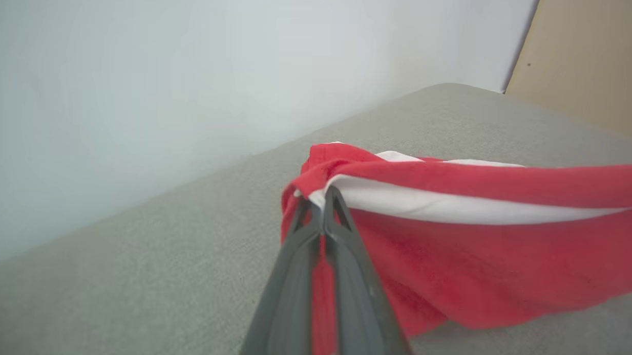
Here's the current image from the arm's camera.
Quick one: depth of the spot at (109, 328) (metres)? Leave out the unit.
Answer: 0.180
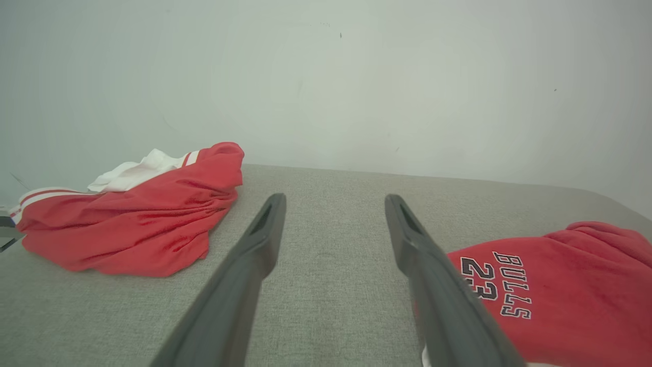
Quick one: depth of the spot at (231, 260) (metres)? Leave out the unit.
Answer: 0.076
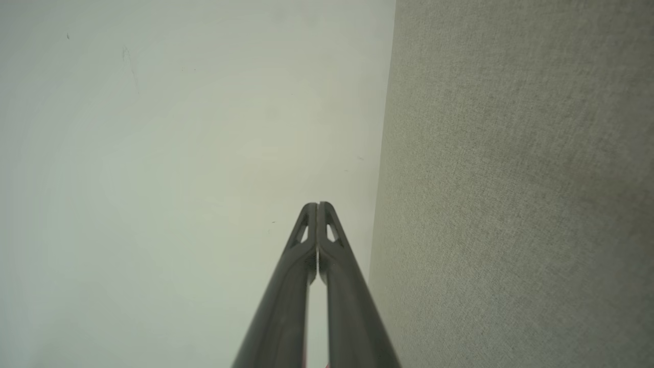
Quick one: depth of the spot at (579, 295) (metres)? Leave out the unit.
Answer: 0.128
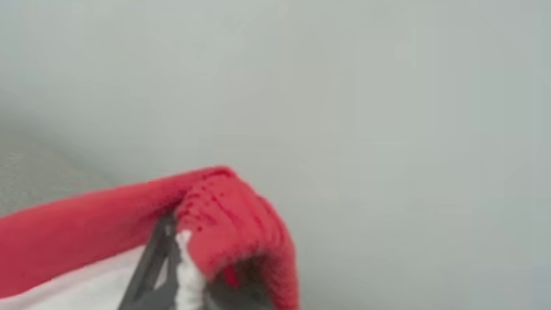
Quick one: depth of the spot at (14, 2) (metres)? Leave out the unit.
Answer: 0.568
